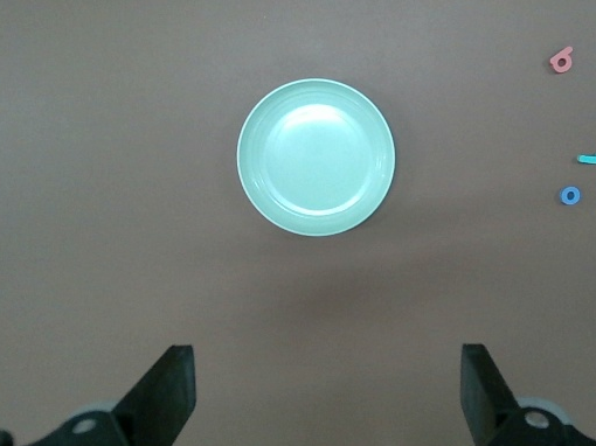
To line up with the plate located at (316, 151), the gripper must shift left.
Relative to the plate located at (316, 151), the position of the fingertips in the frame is lower.
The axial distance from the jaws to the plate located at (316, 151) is 429 millimetres.
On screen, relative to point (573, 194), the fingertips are lower.
